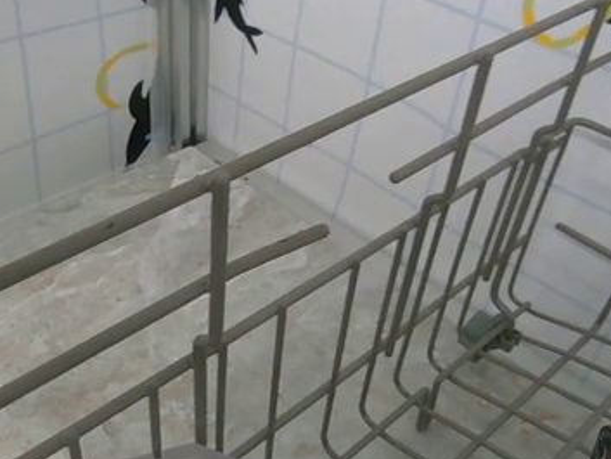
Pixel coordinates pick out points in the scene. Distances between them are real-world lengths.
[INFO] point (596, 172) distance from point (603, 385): 128 mm
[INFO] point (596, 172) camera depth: 415 mm
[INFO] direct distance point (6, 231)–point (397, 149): 306 mm
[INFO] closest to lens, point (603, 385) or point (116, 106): Point (603, 385)
